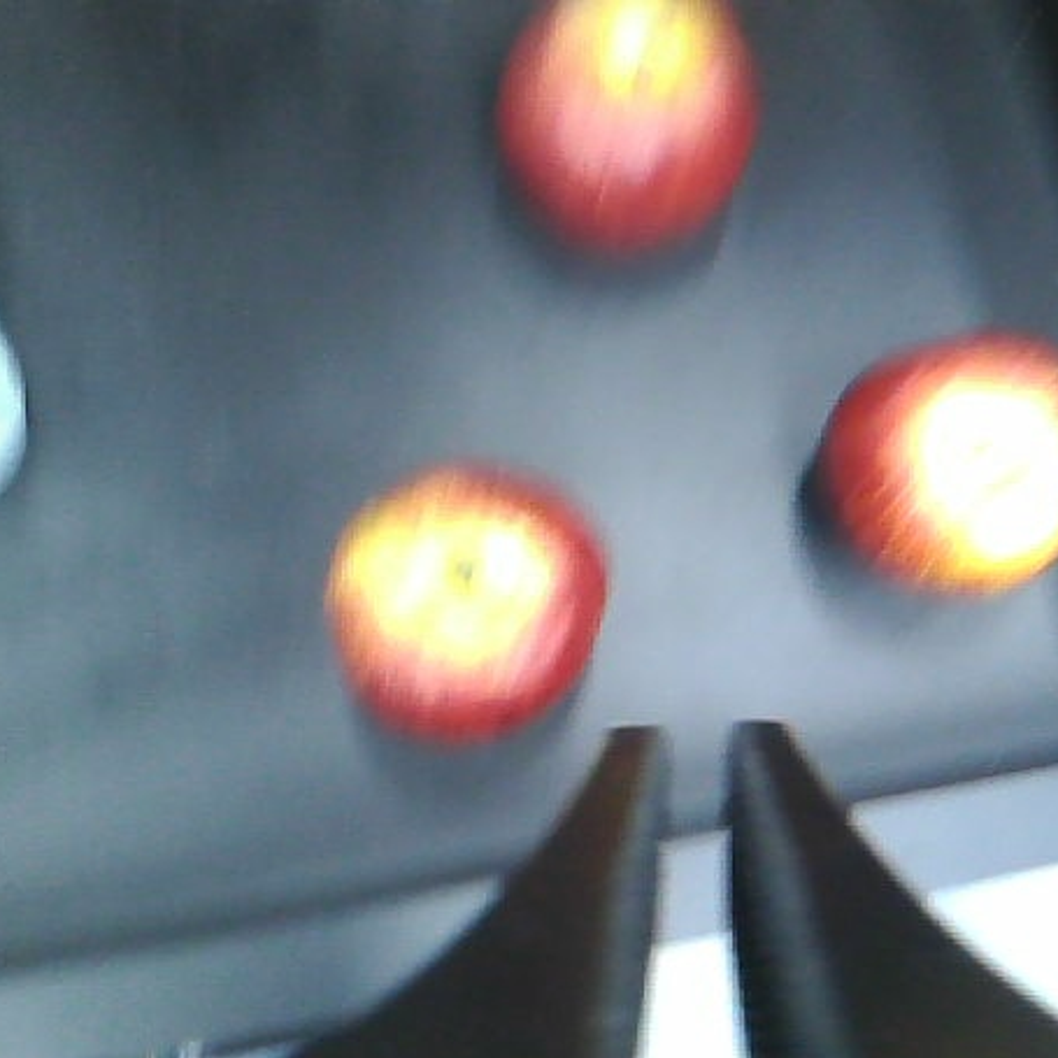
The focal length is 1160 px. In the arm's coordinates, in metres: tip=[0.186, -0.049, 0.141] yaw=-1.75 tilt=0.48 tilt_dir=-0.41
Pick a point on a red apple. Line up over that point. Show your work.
Red apple: pixel (470, 575)
Where the gripper would land: (591, 697)
Gap right in the picture ≈ -0.033 m
Gap up in the picture ≈ 0.033 m
Picture right, in the arm's axes = (cos(yaw), sin(yaw)) = (cos(-1.75), sin(-1.75)) = (-0.178, -0.984)
Picture up, in the arm's axes = (-sin(yaw), cos(yaw)) = (0.984, -0.178)
Move = gap right · picture right + gap up · picture up = -0.033 · (-0.178, -0.984) + 0.033 · (0.984, -0.178) = (0.038, 0.027) m
New position = tip + move = (0.186, -0.049) + (0.038, 0.027) = (0.224, -0.022) m
Length of the move = √(0.038² + 0.027²) = 0.047 m
Lined up to begin with (within 0.02 m)? 0.047 ≥ 0.02, so no
